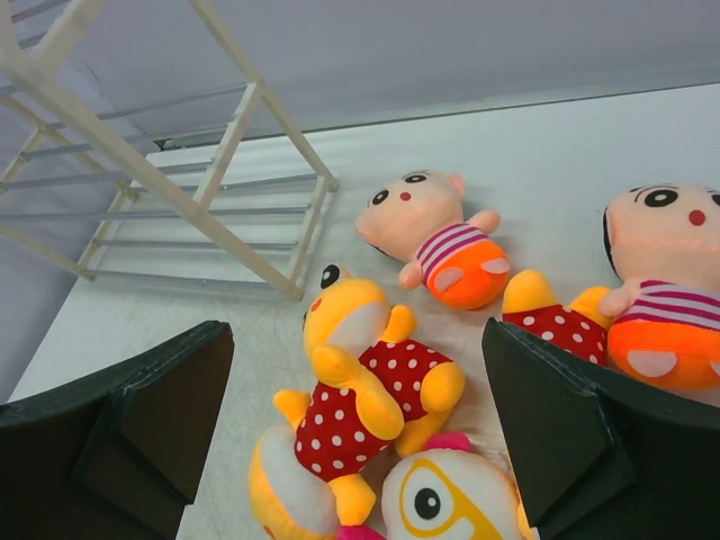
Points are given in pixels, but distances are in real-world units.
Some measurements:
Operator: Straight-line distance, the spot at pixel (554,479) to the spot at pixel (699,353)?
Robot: roughly 0.292 m
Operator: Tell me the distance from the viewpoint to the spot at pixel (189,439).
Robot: roughly 0.118 m
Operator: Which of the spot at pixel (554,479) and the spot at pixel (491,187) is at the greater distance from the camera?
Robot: the spot at pixel (491,187)
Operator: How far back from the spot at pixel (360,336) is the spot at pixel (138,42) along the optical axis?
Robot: roughly 0.273 m
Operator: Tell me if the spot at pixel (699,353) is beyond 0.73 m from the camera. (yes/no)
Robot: no
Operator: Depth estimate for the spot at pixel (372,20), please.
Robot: roughly 0.561 m
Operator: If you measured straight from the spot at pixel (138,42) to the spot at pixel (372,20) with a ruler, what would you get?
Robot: roughly 0.388 m
